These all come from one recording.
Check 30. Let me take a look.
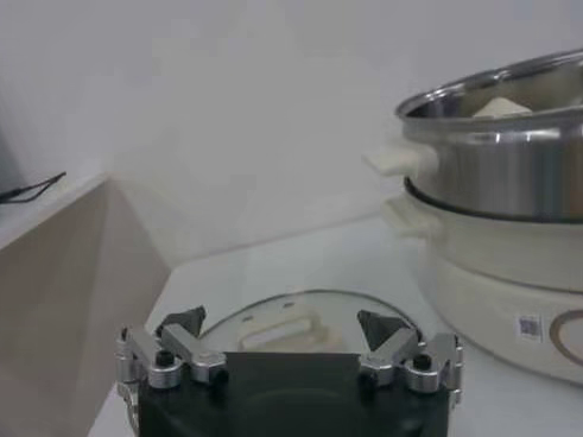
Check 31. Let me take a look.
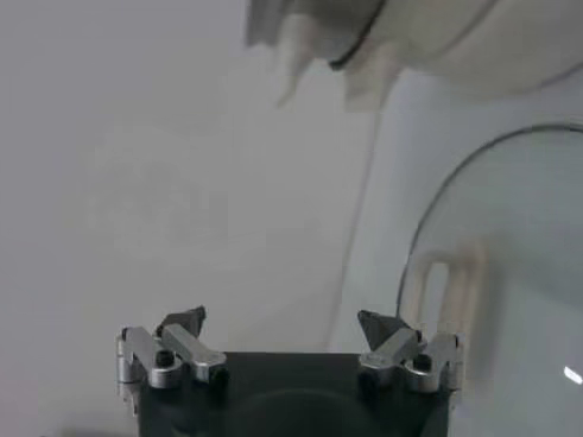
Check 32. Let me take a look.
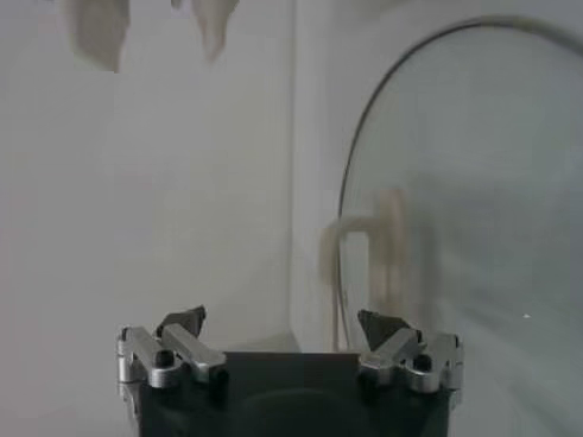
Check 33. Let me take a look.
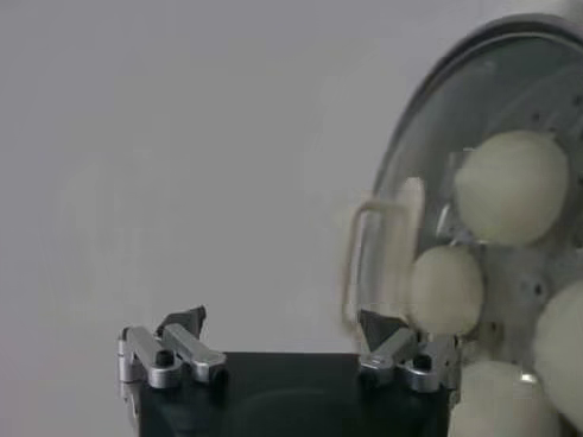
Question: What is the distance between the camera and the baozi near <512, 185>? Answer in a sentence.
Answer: The range from the camera to the baozi near <512, 185> is 25.1 cm.

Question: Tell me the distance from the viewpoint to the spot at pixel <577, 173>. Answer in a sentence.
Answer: The spot at pixel <577, 173> is at a depth of 24.6 cm.

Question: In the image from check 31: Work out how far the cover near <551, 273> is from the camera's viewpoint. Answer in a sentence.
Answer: The distance from the camera to the cover near <551, 273> is 26.3 cm.

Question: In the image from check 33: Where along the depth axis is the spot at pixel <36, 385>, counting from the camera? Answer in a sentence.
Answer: The spot at pixel <36, 385> is at a depth of 50.2 cm.

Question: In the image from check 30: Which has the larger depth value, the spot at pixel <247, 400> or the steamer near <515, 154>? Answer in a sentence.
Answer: For the spot at pixel <247, 400> versus the steamer near <515, 154>, the deeper object is the steamer near <515, 154>.

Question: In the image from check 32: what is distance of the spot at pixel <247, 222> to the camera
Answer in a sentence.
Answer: Measured from the camera, the spot at pixel <247, 222> is 56.3 cm away.

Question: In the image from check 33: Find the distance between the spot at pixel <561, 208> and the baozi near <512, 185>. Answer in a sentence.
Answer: Measured point to point, the spot at pixel <561, 208> and the baozi near <512, 185> are 3.3 cm apart.

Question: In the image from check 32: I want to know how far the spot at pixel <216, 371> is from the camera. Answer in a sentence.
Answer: The photo places the spot at pixel <216, 371> at a depth of 14.6 cm.

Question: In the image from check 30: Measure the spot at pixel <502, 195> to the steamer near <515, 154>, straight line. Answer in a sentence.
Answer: The real-world distance between the spot at pixel <502, 195> and the steamer near <515, 154> is approximately 3.1 cm.

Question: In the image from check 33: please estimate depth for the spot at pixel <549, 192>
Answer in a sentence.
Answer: The depth of the spot at pixel <549, 192> is 24.7 cm.

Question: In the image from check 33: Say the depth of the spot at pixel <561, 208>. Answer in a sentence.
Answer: The camera is separated from the spot at pixel <561, 208> by 25.1 cm.

